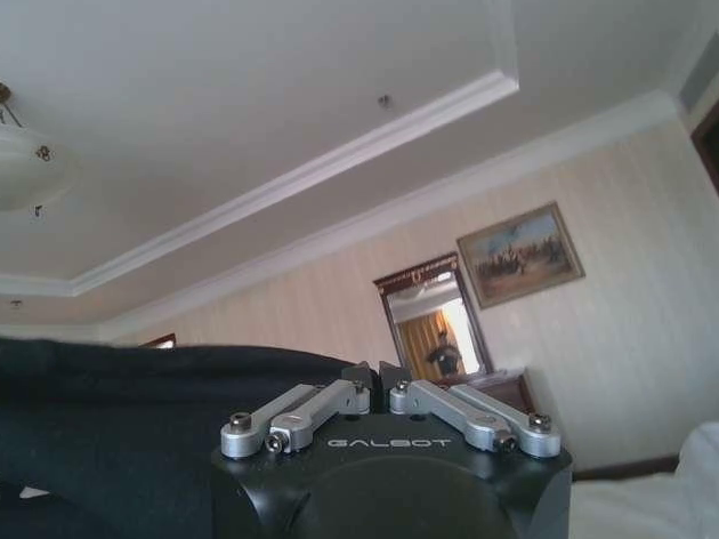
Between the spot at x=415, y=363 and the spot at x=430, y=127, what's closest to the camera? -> Looks like the spot at x=430, y=127.
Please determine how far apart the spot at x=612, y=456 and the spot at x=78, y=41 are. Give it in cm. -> It comes to 380 cm.
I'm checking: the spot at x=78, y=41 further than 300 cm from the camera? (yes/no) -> No.
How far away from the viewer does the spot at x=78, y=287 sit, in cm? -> 381 cm or so.
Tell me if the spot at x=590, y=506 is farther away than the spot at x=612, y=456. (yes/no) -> No.
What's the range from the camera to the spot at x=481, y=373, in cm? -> Maybe 344 cm.
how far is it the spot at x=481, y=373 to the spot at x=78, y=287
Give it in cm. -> It comes to 345 cm.
